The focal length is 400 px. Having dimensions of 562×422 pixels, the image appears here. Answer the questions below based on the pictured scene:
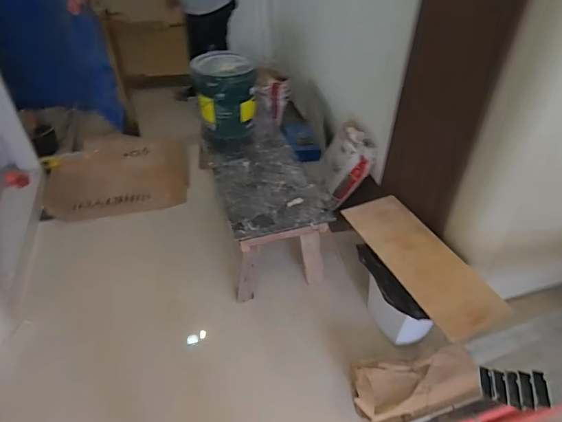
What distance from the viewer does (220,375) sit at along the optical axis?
1.63 meters

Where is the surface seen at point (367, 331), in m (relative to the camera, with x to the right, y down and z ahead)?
(0.351, 0.487, 1.615)

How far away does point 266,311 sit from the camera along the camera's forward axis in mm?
1802

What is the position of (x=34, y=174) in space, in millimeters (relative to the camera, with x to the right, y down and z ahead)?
(-1283, -191, 2080)

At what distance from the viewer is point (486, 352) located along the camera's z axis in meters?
1.42

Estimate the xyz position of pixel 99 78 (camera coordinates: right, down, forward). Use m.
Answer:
(-1.044, -0.760, 2.294)

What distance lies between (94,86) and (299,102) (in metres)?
1.23

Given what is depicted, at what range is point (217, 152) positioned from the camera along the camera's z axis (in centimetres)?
170.5

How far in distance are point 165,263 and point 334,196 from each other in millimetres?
910

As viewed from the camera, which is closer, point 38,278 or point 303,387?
point 303,387

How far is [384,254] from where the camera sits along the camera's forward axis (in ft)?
4.57

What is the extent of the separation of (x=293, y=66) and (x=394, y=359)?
1.91 m

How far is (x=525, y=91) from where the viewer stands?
42.59 inches

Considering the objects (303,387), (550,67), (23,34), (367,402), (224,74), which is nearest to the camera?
(550,67)

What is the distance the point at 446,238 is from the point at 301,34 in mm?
1651

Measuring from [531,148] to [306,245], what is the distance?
84.5cm

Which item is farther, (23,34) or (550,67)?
(23,34)

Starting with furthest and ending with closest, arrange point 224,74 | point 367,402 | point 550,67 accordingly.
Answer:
1. point 224,74
2. point 367,402
3. point 550,67

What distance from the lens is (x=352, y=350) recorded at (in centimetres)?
158.5

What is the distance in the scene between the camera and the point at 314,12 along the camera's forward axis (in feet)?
7.56

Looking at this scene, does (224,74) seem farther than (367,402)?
Yes

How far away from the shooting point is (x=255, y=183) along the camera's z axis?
1.61 m

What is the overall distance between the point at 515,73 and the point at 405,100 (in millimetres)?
462
